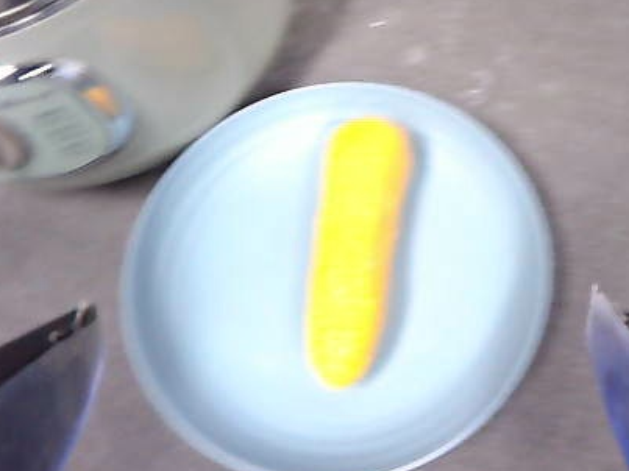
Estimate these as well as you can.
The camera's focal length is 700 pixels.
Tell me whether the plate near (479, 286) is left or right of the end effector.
right
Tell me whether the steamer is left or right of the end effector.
left
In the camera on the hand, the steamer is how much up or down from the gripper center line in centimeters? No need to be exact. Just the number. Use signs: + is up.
+4
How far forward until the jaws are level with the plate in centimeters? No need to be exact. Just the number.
18
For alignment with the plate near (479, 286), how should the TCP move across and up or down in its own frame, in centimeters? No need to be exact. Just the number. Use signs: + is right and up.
[+6, -9]
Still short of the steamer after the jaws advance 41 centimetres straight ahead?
No.
